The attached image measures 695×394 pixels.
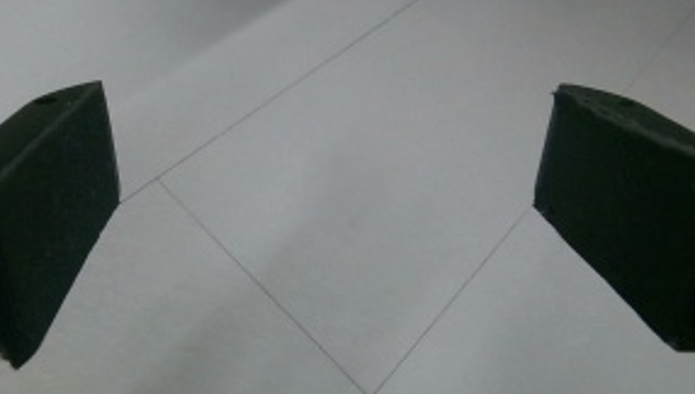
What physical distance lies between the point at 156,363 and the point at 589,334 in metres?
0.127

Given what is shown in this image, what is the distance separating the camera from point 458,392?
15.3 cm

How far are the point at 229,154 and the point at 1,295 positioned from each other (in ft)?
0.379

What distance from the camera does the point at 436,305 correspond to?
0.165 meters

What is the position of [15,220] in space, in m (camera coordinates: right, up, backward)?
(-0.045, -0.003, -0.067)

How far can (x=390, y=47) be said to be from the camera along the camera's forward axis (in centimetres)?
22.0

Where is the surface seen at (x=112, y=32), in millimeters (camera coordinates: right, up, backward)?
(-93, 65, -196)

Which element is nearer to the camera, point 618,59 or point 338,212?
point 338,212

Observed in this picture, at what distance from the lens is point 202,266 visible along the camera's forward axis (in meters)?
0.156

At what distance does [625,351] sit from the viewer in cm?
17.0

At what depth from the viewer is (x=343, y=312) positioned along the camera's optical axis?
0.158 metres

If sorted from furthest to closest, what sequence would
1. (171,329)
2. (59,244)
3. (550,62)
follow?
(550,62)
(171,329)
(59,244)

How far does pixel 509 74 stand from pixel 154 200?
5.96 inches

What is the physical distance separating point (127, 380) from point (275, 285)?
0.156 feet

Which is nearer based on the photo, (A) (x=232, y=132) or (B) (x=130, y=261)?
(B) (x=130, y=261)

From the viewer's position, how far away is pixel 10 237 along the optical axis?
0.066 metres

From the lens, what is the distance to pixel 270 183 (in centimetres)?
17.5

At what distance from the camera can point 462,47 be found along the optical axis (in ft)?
0.748

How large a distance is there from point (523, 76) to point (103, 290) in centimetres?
18.0

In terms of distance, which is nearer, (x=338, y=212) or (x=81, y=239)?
(x=81, y=239)

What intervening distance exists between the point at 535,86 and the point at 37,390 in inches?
8.09

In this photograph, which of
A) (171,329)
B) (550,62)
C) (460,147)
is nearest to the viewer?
(171,329)

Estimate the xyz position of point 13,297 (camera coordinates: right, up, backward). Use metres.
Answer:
(-0.045, -0.014, -0.068)
